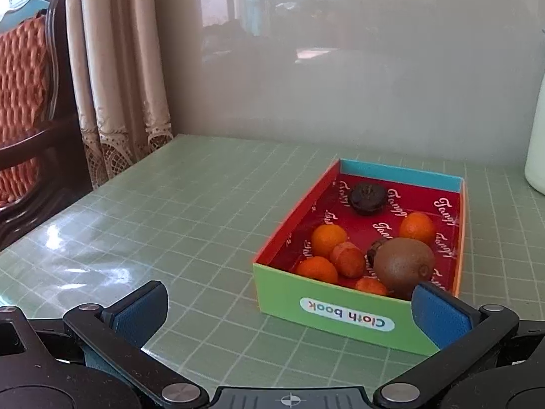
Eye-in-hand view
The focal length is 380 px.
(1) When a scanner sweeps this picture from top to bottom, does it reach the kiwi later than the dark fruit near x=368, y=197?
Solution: yes
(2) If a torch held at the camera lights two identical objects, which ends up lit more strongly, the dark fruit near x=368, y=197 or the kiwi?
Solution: the kiwi
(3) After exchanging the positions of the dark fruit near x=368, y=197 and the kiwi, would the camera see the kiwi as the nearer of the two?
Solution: no
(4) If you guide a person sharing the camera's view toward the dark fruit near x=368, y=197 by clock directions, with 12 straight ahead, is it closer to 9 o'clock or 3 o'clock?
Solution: 3 o'clock
